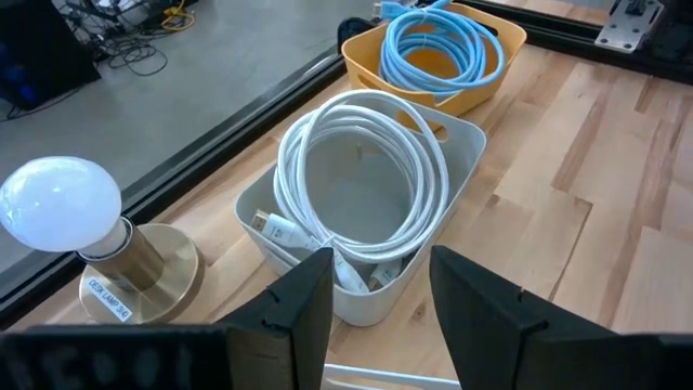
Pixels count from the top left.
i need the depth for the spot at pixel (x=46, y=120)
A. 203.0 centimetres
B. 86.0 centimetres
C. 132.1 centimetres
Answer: A. 203.0 centimetres
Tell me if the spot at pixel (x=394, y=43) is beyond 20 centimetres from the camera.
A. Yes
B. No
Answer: A. Yes
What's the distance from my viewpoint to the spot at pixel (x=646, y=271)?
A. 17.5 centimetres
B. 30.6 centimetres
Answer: B. 30.6 centimetres
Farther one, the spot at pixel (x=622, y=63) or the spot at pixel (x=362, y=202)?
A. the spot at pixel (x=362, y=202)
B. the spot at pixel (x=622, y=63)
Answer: B. the spot at pixel (x=622, y=63)
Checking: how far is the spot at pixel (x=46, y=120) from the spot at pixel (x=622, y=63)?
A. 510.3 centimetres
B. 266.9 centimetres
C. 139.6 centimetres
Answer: B. 266.9 centimetres
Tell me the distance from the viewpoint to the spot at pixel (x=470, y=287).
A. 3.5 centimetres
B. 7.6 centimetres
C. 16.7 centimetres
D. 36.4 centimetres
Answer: B. 7.6 centimetres
